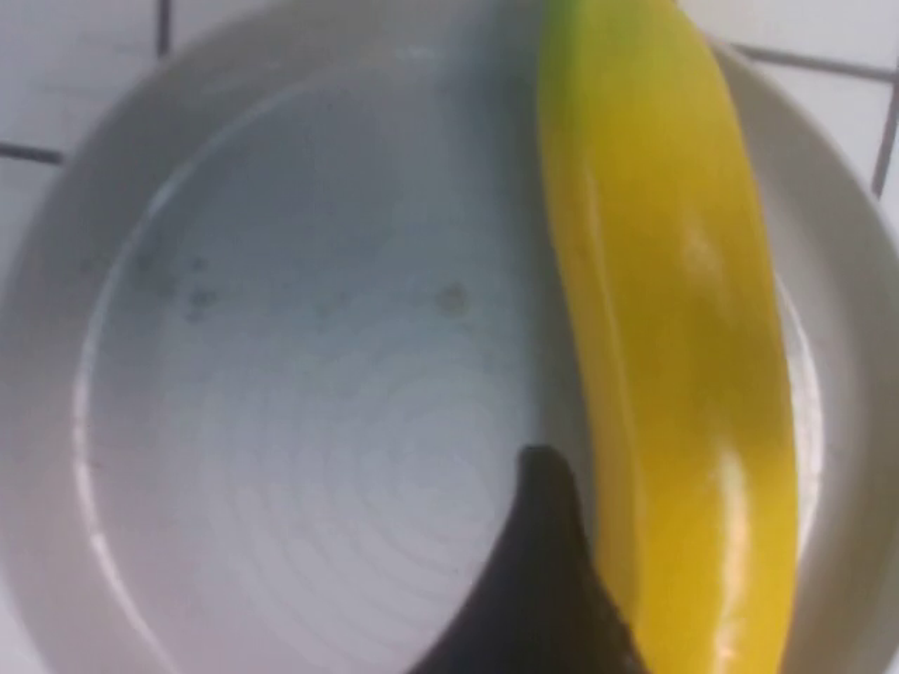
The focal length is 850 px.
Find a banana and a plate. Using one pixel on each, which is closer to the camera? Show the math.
Banana: at (667, 323), depth: about 13.3 cm
Plate: at (311, 381), depth: about 17.7 cm
Comparison: 13.3 < 17.7
Closer: banana
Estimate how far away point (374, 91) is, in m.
0.164
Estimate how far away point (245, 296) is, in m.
0.173
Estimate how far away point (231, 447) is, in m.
0.180
